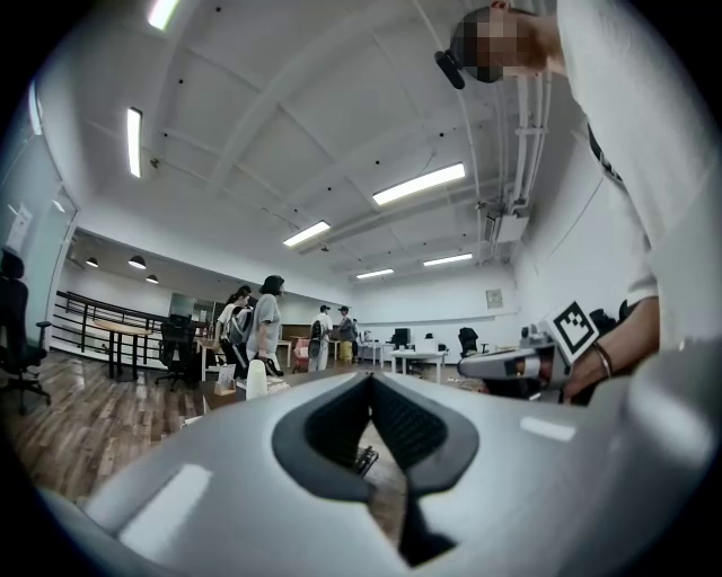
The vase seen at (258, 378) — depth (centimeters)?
I'd estimate 49.1 centimeters.
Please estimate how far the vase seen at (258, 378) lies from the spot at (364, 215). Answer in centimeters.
About 361.0 centimeters apart.
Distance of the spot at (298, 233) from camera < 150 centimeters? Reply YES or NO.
NO
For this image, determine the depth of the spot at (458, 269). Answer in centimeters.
484.3 centimeters from the camera.
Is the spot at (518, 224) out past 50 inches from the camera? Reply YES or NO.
YES
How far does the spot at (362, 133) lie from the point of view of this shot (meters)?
The spot at (362, 133) sits about 1.902 meters away.
